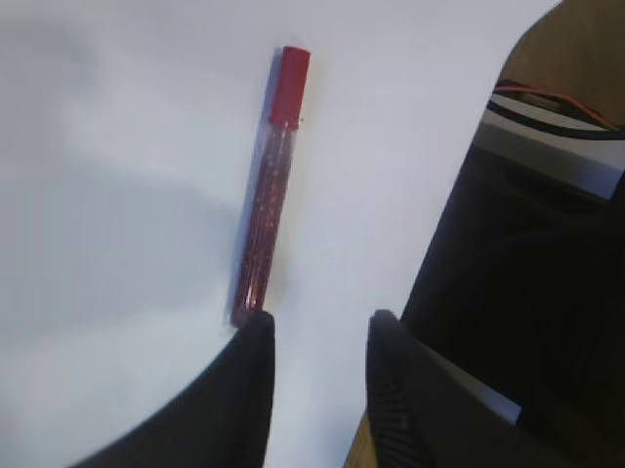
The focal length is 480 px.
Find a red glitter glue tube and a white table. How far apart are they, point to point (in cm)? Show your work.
Red glitter glue tube: pixel (269, 186), depth ≈ 20.5 cm
White table: pixel (118, 146), depth ≈ 20.2 cm
Difference in the image plane ≈ 6.4 cm
Depth difference = 20.5 - 20.2 = 0.3 cm
Total distance = √(difference in the image plane² + depth difference²) = √(6.4² + 0.3²) = 6.4 cm
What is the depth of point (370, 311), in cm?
24.2
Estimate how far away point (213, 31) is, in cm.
19.6
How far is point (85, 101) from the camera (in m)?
0.195
